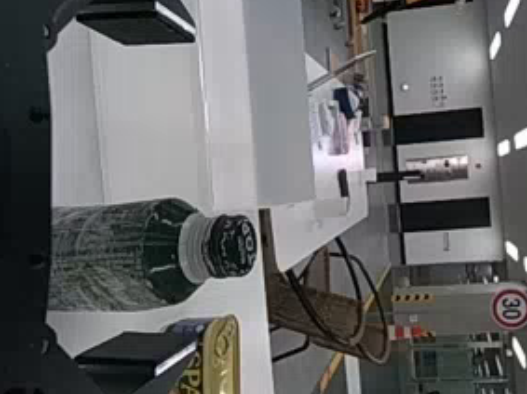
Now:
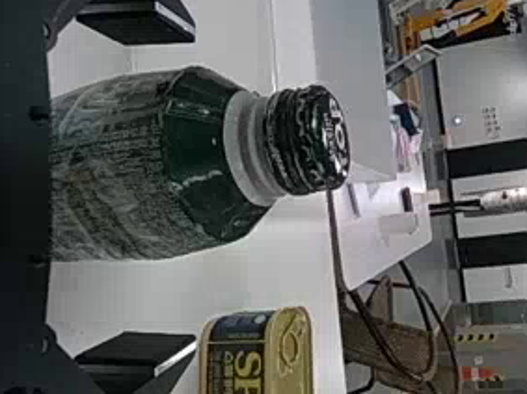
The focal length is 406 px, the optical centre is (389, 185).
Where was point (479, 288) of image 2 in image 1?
[418, 252]
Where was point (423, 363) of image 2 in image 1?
[352, 329]
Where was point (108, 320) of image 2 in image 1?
[93, 340]
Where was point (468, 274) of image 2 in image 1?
[409, 237]
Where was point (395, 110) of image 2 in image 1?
[335, 95]
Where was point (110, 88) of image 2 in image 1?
[106, 218]
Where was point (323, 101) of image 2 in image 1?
[238, 229]
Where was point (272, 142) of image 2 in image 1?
[207, 258]
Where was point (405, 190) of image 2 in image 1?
[341, 172]
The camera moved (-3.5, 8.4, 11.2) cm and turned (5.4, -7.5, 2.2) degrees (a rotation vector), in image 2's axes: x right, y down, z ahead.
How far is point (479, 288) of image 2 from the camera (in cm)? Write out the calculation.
Match in image 1: (418, 252)
Lens distortion: small
Without the rotation = (418, 252) rotated by (-5.4, 7.5, -2.2) degrees = (477, 291)
Disparity in y = 291 - 288 = 3 px, too small to triangulate
Depth by eye ≈ 982.0 cm
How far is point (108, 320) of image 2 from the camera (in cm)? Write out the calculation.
Match in image 1: (93, 340)
Lens distortion: small
Without the rotation = (93, 340) rotated by (-5.4, 7.5, -2.2) degrees = (164, 381)
Disparity in y = 381 - 320 = 61 px
Pixels from centre = 381 - 185 = 196 px
Depth = (focal length × move down - pixels from centre × move ahead) / disparity = (406 × 8.4 - 196 × 11.2) / 61 = (3410.4 - 2195.2) / 61 = 1215.2 / 61 = 19.9 cm
